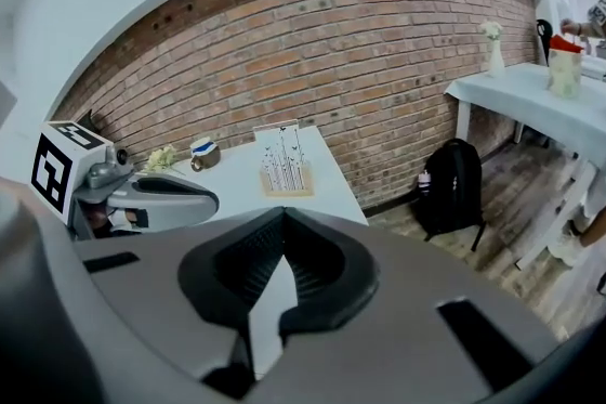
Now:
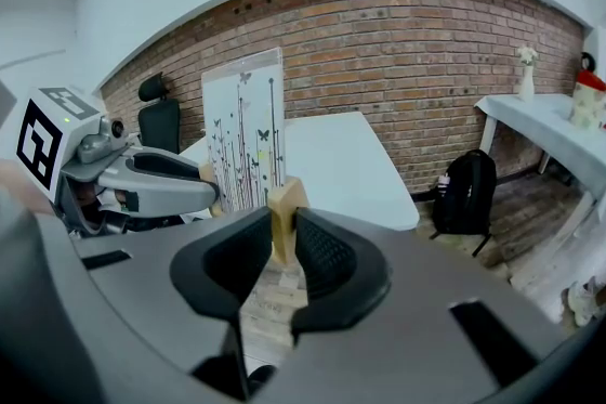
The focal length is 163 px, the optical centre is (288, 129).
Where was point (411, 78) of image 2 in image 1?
[370, 75]
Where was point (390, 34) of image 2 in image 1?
[337, 26]
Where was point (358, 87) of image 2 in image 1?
[309, 95]
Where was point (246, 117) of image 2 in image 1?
moved
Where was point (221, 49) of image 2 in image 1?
[144, 74]
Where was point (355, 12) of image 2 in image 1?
[292, 6]
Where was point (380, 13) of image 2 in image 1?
[322, 3]
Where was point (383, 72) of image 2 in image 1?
[336, 72]
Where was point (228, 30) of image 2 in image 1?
[150, 50]
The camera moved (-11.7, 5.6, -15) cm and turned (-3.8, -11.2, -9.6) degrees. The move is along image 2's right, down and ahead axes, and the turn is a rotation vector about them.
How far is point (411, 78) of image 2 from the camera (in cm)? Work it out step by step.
Same point in image 1: (370, 75)
Lens distortion: too large to triangulate
Depth ≈ 70.1 cm
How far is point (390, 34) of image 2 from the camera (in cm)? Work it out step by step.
Same point in image 1: (337, 26)
Lens distortion: too large to triangulate
Depth ≈ 65.1 cm
